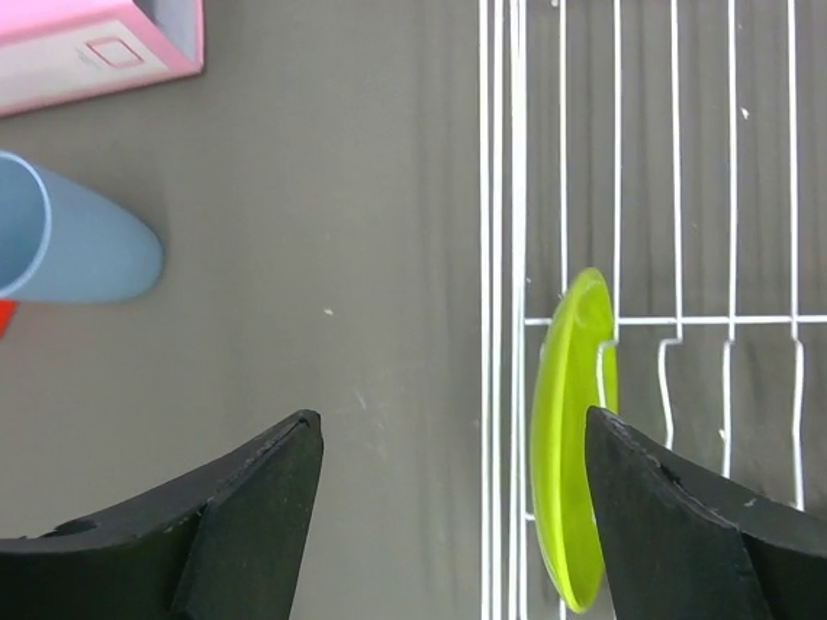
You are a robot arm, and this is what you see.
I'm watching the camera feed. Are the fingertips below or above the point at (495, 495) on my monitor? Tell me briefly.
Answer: In the photo, the fingertips are above the point at (495, 495).
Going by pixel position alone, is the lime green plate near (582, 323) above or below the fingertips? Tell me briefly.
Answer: The lime green plate near (582, 323) appears above the fingertips in the shot.
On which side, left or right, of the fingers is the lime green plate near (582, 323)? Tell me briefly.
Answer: Should be right.
